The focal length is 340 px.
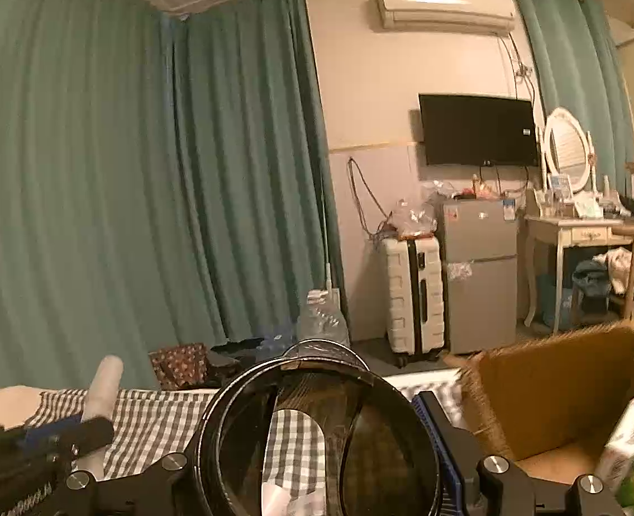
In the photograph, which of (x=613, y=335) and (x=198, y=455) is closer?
(x=198, y=455)

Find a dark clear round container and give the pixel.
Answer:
(322, 482)

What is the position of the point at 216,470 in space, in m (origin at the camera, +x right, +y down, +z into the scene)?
(-0.026, 0.052, 0.071)

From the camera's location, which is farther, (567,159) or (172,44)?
(172,44)

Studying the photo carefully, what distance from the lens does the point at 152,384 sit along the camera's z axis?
1.371 m

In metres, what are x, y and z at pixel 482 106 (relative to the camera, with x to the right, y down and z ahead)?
(0.918, -0.901, 1.681)

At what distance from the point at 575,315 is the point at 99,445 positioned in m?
1.915

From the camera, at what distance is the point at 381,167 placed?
1.885 metres

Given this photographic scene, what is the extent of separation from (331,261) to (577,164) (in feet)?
5.487

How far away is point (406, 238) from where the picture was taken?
1.560 meters

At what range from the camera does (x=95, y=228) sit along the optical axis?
1182 millimetres

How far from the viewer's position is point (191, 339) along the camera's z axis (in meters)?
1.931

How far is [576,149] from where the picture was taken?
63.30 inches

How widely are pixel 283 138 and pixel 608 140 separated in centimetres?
211.4

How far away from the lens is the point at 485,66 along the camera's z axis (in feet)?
5.569

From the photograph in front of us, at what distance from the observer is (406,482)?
0.265ft

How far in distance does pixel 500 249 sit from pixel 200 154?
1774 mm

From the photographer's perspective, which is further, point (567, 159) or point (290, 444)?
point (567, 159)
